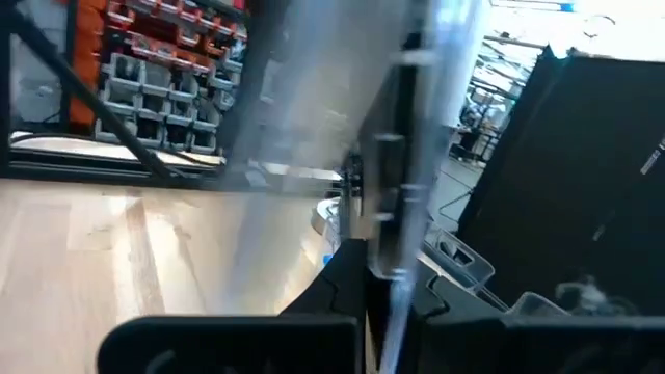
please estimate depth for the surface at (59, 99) -> 6.3 feet
What's the depth of the surface at (134, 158) in this frame? -> 2.0 feet
how far away is the surface at (475, 136) from the camera in this shot -> 17.0 feet
Let me know the depth of the surface at (637, 259). -> 5.4 feet
Less than 1 foot from the camera: is that where the surface at (88, 149) is? -> No
Estimate how far from the lens the surface at (527, 276) is. -> 7.4 feet
How far is it from the surface at (475, 136) over to the surface at (491, 338)? -> 18.5 feet
Please verify whether the lens is less than 0.08 feet from the surface at (491, 338). -> No
